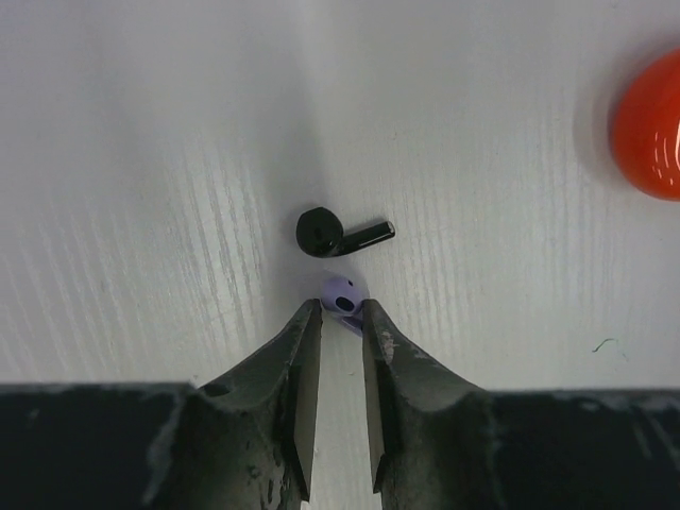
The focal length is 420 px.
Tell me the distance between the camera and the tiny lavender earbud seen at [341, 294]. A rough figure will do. 144 millimeters
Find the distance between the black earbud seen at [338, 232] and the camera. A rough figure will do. 134 millimeters
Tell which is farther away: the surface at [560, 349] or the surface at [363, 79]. The surface at [560, 349]
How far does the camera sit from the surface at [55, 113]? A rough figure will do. 124 millimeters
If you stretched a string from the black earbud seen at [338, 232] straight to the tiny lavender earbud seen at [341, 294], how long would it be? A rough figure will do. 23 millimeters
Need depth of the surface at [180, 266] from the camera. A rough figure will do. 140 millimeters
